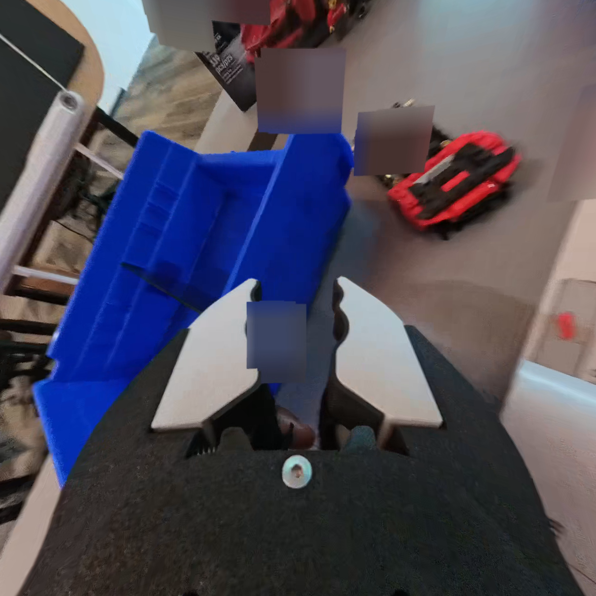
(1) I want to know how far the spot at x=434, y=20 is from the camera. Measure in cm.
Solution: around 24.1 cm
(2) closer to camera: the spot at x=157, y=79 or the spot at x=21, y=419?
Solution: the spot at x=21, y=419
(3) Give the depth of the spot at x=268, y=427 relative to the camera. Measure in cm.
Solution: around 19.5 cm
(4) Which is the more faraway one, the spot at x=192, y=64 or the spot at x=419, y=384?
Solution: the spot at x=192, y=64
